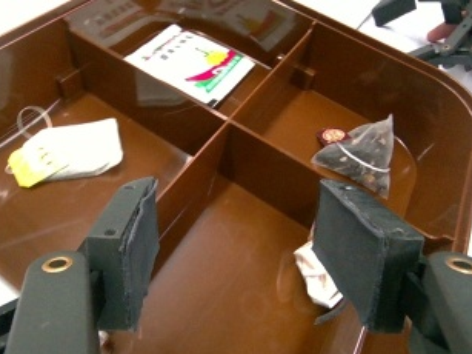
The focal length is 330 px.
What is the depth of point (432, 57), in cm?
27.6
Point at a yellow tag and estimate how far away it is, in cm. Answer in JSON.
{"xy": [34, 165], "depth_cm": 19.6}
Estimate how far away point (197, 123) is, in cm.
19.8
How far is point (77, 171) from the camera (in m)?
0.199
